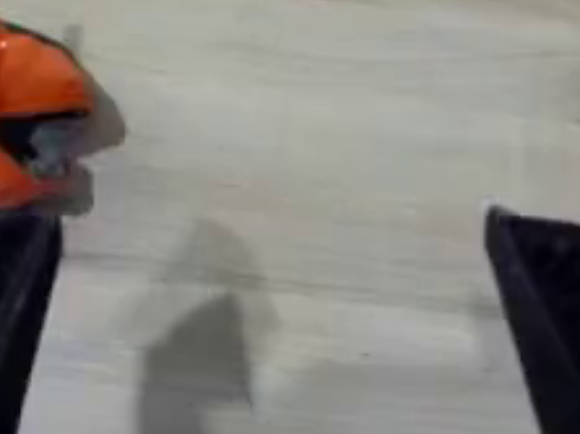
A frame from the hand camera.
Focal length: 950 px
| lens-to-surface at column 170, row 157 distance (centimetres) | 41.6 |
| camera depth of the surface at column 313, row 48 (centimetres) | 42.9 |
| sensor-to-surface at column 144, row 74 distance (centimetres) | 42.3 |
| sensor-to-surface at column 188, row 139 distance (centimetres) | 41.8 |
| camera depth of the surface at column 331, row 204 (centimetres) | 41.6 |
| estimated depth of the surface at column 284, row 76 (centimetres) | 42.6 |
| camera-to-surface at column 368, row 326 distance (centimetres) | 40.7 |
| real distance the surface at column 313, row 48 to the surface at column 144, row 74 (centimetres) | 7.7 |
